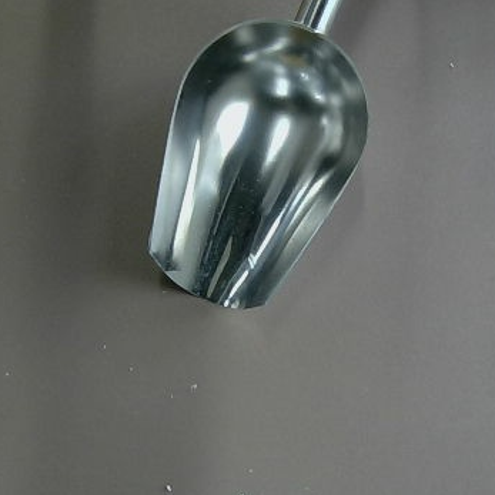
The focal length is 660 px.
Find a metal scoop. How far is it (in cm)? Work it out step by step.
Position in the image: (271, 111)
Edge pixels: (179, 93), (366, 133)
Size in pixels = √((366 - 179)² + (133 - 93)²) = 191 px
True size ≈ 9.5 cm
Distance from the camera = focal length · true size / size in pixels = 660 · 9.5 / 191 = 32.8 cm
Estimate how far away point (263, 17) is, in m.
0.372
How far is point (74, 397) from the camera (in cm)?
35.7
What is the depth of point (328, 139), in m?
0.340
